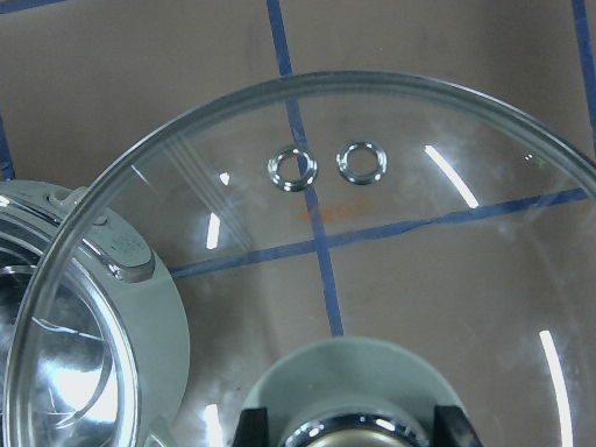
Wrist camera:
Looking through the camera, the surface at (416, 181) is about 43.9 centimetres away.
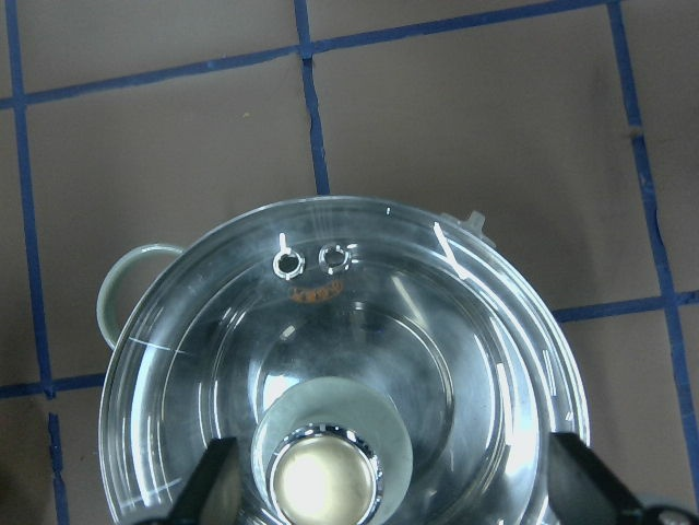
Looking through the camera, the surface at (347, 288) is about 32.9 centimetres away.
